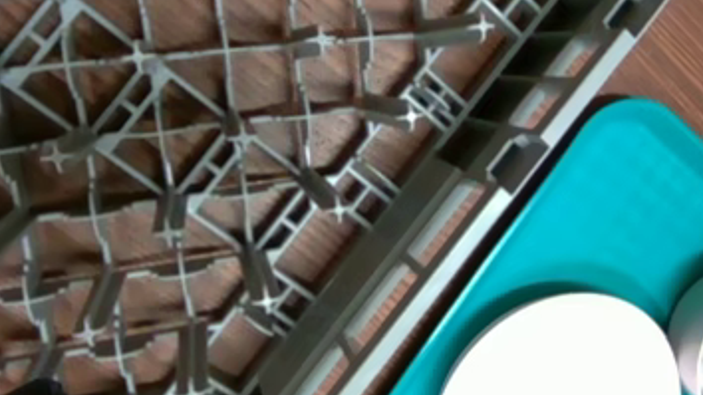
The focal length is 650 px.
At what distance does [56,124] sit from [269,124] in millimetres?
109

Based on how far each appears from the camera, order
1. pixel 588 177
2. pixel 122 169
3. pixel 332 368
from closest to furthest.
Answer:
pixel 332 368, pixel 122 169, pixel 588 177

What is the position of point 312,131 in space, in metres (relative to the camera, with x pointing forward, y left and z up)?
(0.366, 0.021, 0.037)

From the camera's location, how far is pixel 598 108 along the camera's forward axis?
41.2 cm

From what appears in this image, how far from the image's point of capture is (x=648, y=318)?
427mm

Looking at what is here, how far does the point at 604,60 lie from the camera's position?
0.298 meters

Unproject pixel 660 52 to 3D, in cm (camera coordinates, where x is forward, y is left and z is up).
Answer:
(41.9, -20.7, 9.7)

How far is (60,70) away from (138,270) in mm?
113

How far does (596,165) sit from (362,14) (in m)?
0.186

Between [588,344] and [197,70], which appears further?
[588,344]

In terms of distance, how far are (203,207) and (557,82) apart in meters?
0.199

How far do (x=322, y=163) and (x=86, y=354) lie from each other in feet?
0.551

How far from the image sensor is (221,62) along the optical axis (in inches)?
13.80

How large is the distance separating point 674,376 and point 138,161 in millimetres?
379

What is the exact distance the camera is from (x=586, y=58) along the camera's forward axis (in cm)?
32.1

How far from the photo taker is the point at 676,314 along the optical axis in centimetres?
44.8

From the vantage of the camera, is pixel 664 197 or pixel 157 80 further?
pixel 664 197

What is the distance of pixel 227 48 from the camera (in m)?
0.347

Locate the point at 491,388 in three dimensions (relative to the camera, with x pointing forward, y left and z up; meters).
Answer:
(0.413, -0.091, -0.123)

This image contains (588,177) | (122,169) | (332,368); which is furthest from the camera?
(588,177)

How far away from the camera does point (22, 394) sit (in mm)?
88

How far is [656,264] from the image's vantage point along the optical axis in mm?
445

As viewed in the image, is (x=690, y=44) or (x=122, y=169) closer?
(x=122, y=169)
